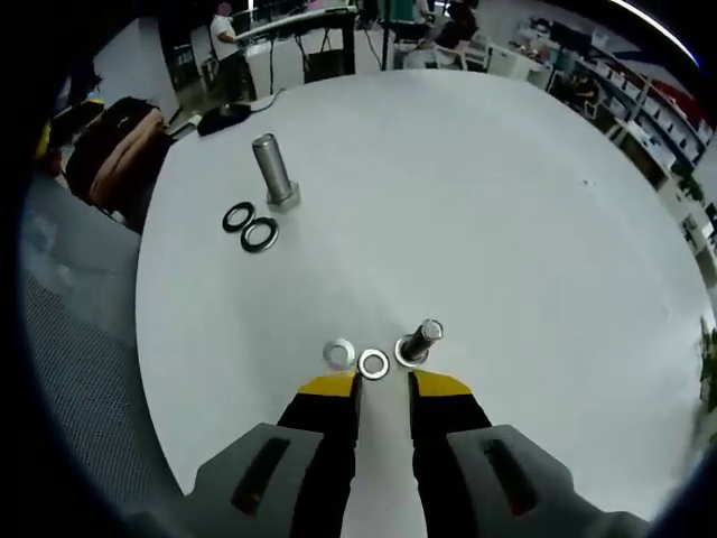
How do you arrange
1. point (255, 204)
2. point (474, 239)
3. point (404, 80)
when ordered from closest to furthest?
point (474, 239) → point (255, 204) → point (404, 80)

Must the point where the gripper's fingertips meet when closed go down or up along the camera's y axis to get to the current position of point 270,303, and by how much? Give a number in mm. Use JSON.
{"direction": "up", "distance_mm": 31}

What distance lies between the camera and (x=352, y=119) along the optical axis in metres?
0.281

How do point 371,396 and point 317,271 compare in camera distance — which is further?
point 317,271

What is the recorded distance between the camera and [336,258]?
172 mm

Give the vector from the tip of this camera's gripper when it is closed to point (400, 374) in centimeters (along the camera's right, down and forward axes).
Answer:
(0.5, 0.9, 0.5)

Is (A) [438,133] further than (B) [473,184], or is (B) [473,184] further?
(A) [438,133]

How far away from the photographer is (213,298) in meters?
0.155

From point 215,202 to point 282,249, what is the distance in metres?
0.118

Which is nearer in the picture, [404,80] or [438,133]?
[438,133]

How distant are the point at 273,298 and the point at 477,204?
0.190 m

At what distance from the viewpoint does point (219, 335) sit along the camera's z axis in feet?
0.464

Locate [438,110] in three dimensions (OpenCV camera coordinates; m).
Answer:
(0.102, -0.248, 0.305)

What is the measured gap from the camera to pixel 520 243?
179mm

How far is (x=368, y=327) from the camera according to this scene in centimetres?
14.7

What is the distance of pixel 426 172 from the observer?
22.1 cm

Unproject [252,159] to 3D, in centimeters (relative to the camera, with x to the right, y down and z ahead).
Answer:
(-14.7, -13.2, 24.0)

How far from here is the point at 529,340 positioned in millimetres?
139

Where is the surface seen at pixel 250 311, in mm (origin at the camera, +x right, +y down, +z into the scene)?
(-88, 31, 151)

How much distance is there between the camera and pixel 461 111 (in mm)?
310

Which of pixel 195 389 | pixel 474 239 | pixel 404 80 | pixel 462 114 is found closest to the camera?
pixel 195 389

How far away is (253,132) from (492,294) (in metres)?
0.364

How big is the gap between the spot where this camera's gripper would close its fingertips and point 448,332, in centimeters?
4.3

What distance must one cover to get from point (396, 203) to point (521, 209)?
12.9 centimetres

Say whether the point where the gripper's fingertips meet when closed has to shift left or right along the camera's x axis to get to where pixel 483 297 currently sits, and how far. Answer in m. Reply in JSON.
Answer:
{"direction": "right", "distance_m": 0.067}

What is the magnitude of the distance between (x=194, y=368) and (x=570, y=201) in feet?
1.389

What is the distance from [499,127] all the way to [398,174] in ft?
0.767
